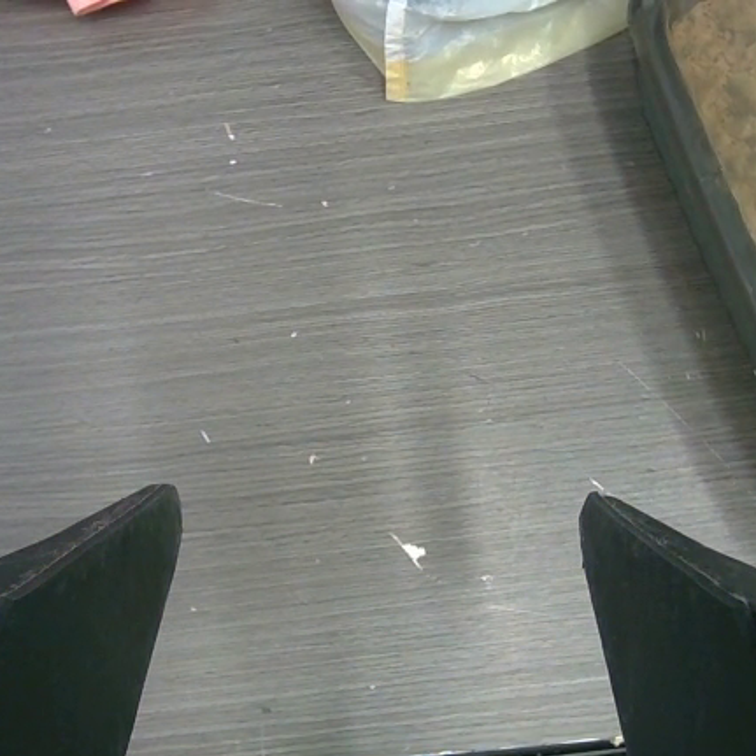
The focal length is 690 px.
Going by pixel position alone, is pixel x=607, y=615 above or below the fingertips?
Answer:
below
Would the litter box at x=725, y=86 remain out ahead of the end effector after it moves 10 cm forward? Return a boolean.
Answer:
true
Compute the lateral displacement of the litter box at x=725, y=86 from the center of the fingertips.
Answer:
0.142 m right
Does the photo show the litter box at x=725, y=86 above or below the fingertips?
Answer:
above
